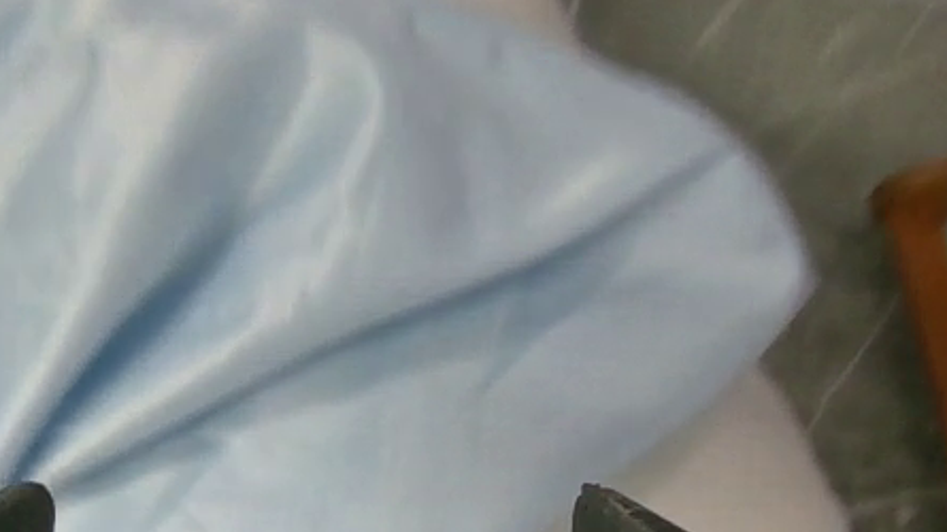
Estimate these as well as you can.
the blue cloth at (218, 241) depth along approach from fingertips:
5.3 in
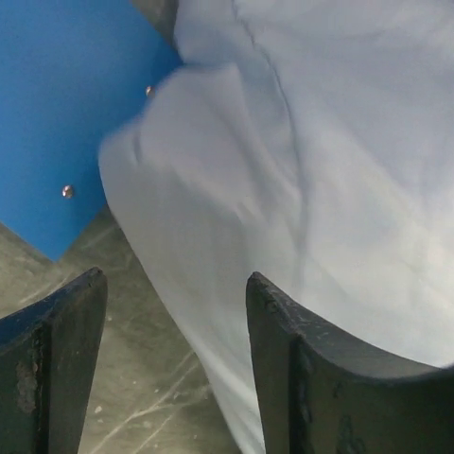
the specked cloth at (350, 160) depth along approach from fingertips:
2.3 in
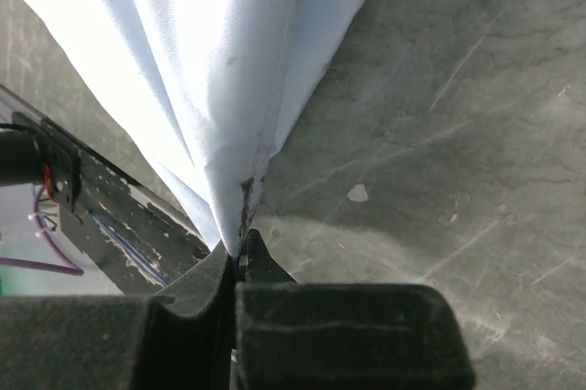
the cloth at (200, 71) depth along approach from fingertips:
1.8 in
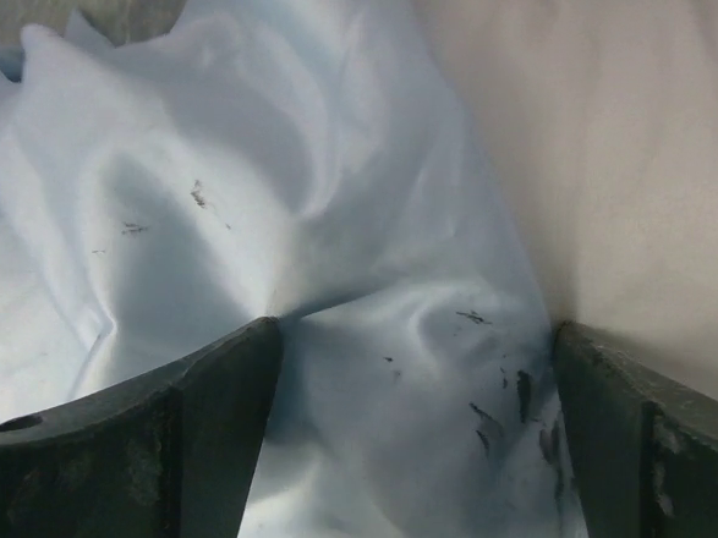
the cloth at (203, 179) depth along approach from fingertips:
1.3 in
